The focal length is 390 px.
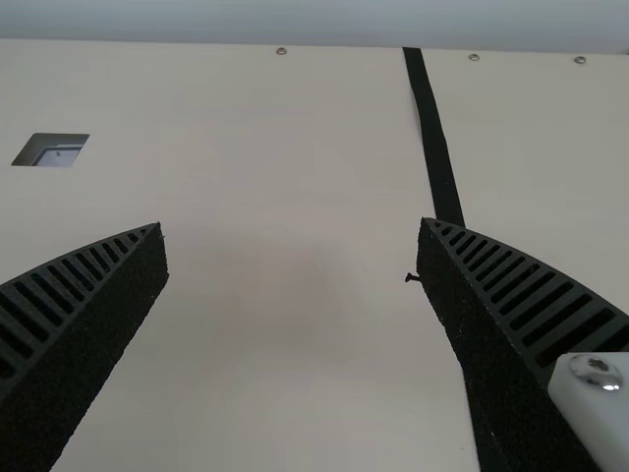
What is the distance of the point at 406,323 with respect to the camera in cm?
29.1

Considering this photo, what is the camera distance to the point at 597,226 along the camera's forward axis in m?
0.34

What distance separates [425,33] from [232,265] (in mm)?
454

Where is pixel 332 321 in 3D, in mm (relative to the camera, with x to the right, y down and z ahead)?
(13, 65, 292)

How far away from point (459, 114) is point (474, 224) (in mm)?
160

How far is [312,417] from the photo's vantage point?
0.25 m

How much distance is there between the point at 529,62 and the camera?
0.51 m

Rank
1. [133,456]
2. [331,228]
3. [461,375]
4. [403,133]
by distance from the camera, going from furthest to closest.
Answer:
[403,133] → [331,228] → [461,375] → [133,456]

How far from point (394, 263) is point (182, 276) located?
175 mm

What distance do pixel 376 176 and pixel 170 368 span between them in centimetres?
24.9

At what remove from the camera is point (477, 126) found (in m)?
0.43

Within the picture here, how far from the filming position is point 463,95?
1.517 feet

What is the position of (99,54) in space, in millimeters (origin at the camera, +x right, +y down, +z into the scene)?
(-293, -246, 518)

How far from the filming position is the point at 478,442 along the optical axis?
243 millimetres

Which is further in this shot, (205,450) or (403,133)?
(403,133)

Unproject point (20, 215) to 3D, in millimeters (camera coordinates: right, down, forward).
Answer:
(-272, -18, 352)

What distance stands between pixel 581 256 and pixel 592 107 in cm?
23.1

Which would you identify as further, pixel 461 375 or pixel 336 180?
pixel 336 180

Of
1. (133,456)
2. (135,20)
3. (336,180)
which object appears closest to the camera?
(133,456)

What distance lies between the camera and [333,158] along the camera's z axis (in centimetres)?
39.7

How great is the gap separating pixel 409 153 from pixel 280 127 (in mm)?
143

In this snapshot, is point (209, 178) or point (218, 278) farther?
point (209, 178)

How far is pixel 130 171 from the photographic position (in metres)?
0.39
